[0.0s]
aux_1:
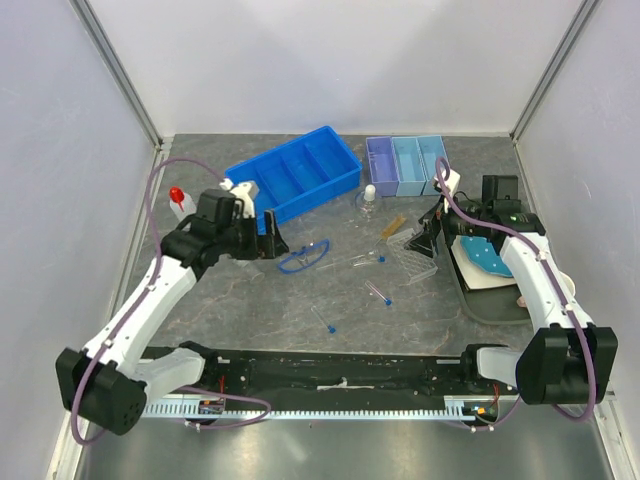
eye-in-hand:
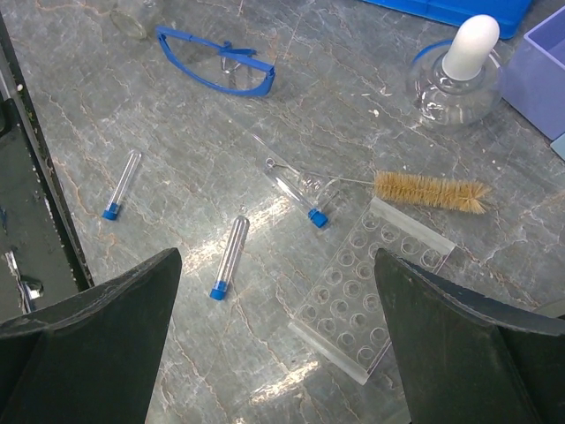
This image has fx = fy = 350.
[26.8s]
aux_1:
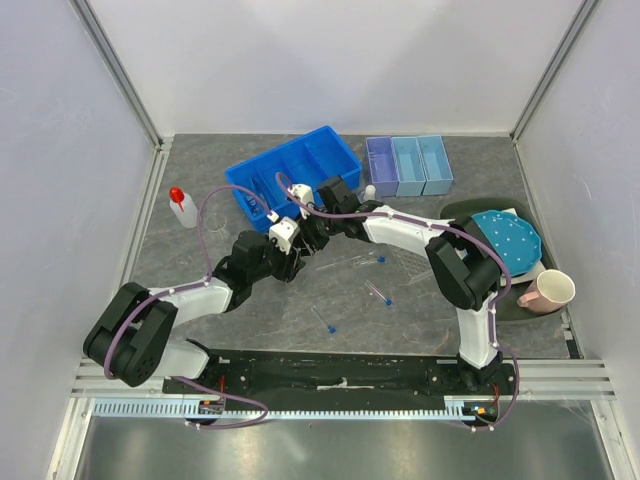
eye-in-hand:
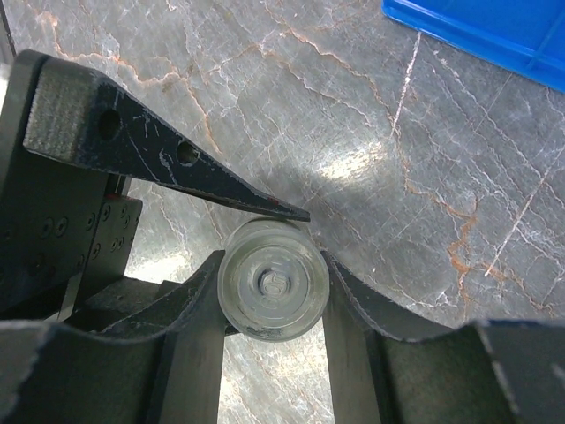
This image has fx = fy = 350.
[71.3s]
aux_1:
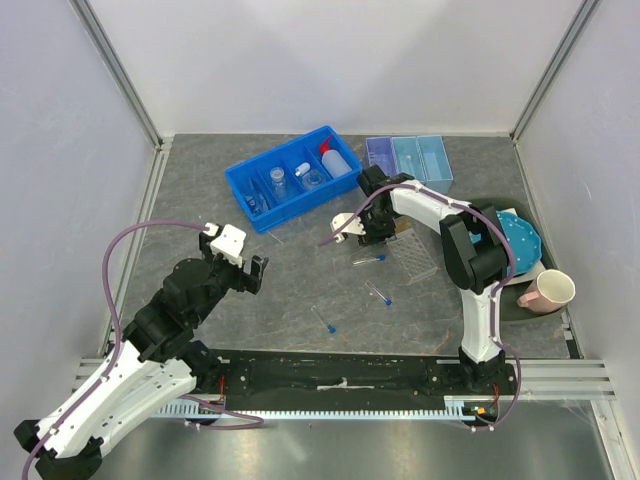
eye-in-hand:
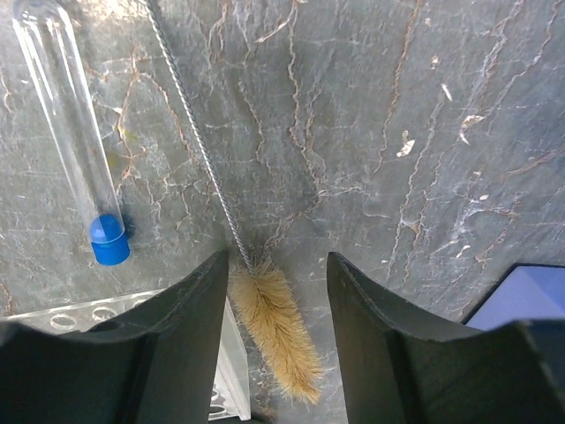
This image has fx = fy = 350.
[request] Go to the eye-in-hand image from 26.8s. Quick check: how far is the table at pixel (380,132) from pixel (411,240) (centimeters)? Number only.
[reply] 6.5
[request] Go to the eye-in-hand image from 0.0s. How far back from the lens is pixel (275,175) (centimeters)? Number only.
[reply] 35.5
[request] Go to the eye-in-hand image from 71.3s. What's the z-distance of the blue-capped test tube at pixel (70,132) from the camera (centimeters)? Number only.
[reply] 11.0
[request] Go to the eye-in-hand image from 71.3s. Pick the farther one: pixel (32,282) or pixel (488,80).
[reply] pixel (32,282)
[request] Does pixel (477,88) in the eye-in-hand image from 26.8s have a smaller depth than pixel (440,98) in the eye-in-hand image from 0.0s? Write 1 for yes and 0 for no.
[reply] 1
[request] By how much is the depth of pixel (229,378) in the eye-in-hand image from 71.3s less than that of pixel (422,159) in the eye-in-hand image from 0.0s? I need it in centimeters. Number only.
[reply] 16.6
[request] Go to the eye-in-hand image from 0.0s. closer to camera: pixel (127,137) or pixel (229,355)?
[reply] pixel (229,355)
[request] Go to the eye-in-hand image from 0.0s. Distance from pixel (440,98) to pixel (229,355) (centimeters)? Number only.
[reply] 29.5
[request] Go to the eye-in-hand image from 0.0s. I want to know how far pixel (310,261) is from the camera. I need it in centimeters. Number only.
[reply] 32.8
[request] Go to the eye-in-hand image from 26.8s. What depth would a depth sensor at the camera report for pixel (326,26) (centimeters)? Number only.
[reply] 21.5
